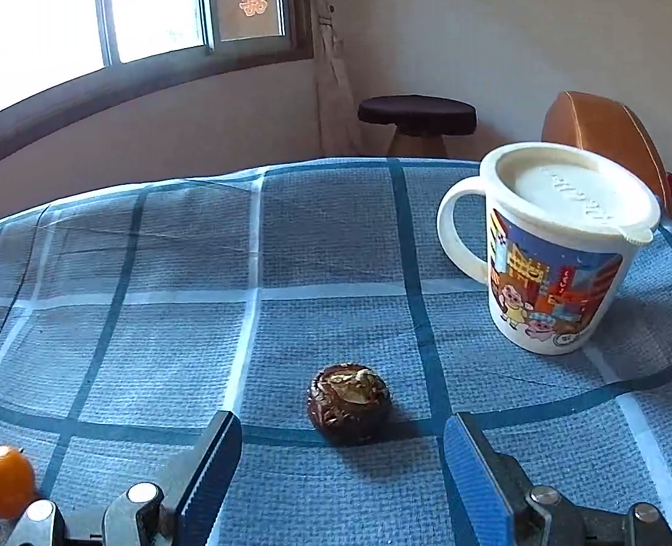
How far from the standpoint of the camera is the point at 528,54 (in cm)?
164.1

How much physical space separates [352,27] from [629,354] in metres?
2.476

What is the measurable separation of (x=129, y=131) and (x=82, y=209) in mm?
1167

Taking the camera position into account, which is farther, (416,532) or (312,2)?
(312,2)

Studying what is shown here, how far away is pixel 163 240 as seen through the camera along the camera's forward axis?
268 mm

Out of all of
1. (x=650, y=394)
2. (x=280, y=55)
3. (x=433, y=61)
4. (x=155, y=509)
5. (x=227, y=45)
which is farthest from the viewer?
(x=433, y=61)

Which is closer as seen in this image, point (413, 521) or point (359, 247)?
point (413, 521)

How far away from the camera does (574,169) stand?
0.183 meters

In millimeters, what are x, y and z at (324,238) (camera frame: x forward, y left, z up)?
(259, 8, 23)

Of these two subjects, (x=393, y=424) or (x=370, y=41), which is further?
(x=370, y=41)

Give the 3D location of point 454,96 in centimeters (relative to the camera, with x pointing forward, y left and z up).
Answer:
(201.0, -68.9, 107.0)

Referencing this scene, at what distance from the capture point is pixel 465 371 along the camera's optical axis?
7.42 inches

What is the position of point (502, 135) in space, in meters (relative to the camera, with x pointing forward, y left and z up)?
(1.989, -0.972, 0.836)

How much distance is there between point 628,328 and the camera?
17.8cm

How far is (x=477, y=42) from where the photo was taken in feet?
5.761

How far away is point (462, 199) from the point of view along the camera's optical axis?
0.234m

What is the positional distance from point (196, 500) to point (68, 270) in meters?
0.273

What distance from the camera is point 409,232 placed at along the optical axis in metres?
0.256

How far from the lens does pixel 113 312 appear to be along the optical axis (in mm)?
236

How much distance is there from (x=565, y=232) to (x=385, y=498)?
135mm

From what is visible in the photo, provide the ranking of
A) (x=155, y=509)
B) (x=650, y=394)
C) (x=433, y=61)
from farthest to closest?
(x=433, y=61)
(x=650, y=394)
(x=155, y=509)

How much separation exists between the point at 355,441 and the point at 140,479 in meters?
0.105

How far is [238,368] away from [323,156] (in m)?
2.281
